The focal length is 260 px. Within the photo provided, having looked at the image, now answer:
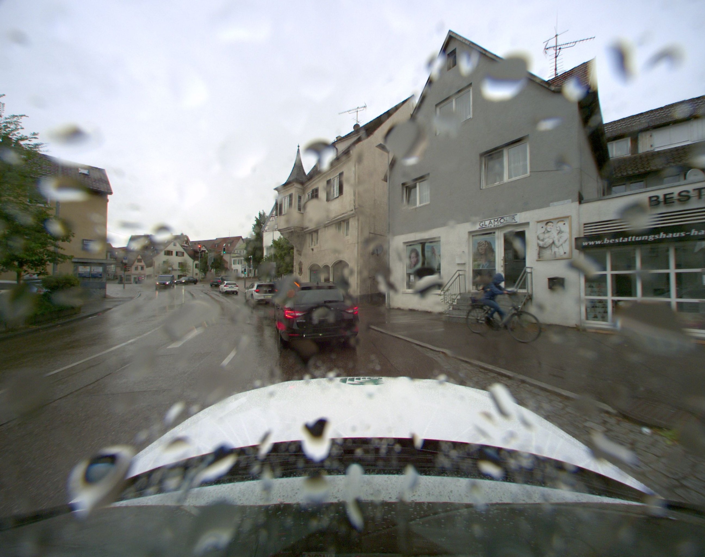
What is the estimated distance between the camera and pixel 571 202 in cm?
787

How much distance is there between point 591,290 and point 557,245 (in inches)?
61.0

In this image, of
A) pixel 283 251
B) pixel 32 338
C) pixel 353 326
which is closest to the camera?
pixel 353 326

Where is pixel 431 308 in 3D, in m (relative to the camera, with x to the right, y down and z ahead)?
(3.25, 1.38, 11.53)

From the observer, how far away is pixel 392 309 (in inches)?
524

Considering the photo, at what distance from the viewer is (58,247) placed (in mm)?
10985

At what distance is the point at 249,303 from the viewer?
17.5 metres

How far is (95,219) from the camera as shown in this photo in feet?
69.7

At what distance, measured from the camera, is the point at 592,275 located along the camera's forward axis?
7.78m

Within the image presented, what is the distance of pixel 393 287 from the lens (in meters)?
13.3

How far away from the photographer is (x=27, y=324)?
358 inches

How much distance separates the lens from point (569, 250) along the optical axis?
7.87m

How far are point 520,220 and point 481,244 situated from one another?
156cm

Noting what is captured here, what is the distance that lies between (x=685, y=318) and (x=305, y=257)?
19602 mm

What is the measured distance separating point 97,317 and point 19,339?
4701mm

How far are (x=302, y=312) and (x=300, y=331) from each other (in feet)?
1.16

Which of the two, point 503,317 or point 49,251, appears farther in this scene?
point 49,251

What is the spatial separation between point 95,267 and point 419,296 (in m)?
25.6

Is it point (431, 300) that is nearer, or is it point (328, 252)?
point (431, 300)

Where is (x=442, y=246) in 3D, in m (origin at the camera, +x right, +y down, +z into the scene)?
(3.59, -1.27, 11.15)

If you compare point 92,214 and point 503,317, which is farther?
point 92,214

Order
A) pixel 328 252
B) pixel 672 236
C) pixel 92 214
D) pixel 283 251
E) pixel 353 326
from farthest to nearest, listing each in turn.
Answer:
1. pixel 283 251
2. pixel 92 214
3. pixel 328 252
4. pixel 672 236
5. pixel 353 326

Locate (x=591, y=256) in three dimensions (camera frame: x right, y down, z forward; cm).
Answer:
(692, -60, 778)
